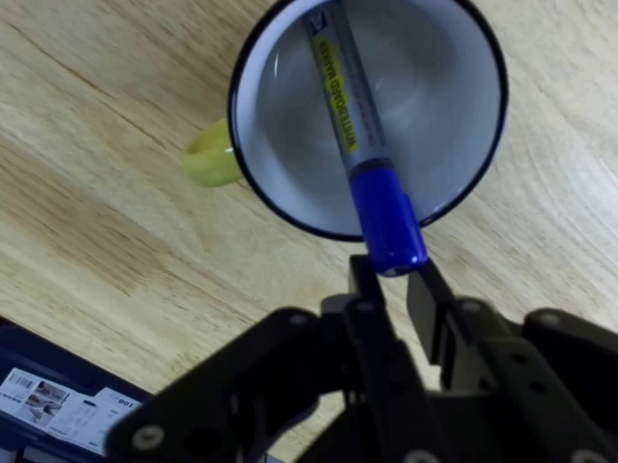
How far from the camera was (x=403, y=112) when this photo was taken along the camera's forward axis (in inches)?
9.14

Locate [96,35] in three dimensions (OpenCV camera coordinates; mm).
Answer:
(-103, -95, 230)

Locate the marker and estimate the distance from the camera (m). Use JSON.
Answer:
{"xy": [352, 110], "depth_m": 0.175}

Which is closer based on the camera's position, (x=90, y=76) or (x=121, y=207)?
(x=90, y=76)

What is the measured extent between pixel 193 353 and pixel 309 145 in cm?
18.2

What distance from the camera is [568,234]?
11.30 inches

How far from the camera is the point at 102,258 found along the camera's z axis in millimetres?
295

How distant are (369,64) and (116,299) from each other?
21.6 cm

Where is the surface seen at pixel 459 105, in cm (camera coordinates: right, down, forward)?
(5.7, -4.8, 17.9)

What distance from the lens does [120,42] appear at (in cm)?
23.1

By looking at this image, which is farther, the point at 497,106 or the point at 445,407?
the point at 497,106

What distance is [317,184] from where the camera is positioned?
20.6 cm

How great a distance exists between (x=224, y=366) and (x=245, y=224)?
0.186 m

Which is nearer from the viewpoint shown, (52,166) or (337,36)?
(337,36)

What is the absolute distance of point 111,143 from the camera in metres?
0.257

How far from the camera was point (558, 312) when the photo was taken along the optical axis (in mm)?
122

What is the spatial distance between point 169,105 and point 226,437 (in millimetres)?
201

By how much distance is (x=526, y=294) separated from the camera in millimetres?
309
